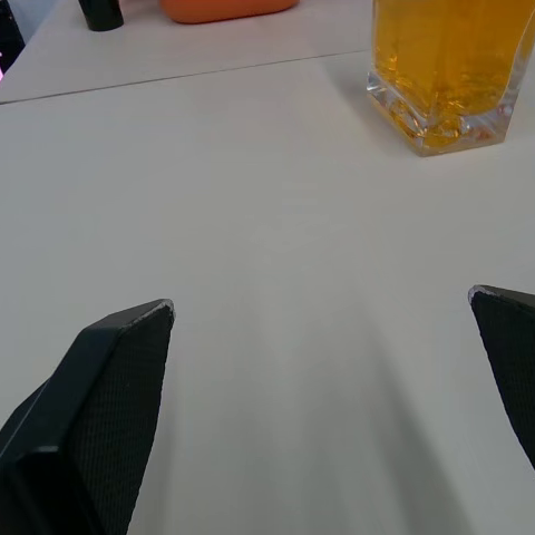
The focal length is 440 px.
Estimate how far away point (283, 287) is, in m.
0.19
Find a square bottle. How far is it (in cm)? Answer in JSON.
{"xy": [448, 67], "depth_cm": 22.3}
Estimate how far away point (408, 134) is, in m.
0.27
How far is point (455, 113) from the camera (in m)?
0.24
